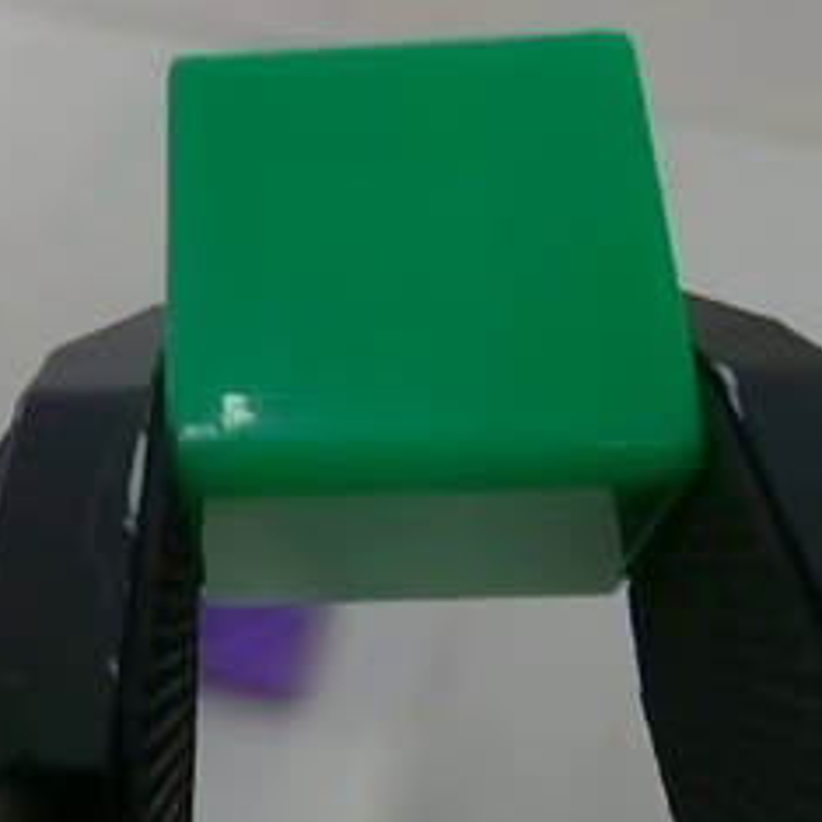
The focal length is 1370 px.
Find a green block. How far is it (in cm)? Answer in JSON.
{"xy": [424, 281], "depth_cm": 8.1}
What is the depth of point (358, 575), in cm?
9.0
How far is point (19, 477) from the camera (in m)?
0.070
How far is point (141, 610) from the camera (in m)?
0.065
